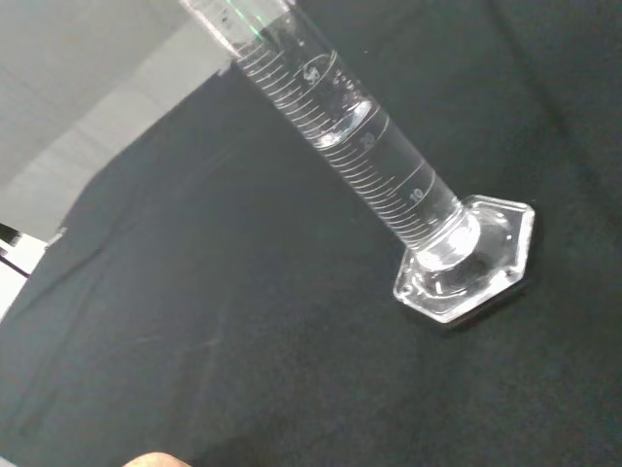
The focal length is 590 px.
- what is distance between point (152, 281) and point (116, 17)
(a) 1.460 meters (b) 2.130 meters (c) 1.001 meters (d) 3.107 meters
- c
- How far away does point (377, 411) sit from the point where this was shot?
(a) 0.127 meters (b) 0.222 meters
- b
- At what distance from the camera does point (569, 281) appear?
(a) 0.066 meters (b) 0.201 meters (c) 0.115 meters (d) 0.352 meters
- b
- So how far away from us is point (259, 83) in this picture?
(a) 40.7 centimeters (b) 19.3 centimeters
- b
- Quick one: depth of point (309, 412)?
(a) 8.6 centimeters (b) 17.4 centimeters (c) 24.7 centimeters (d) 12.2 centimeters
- c
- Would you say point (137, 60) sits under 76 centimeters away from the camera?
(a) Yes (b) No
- b
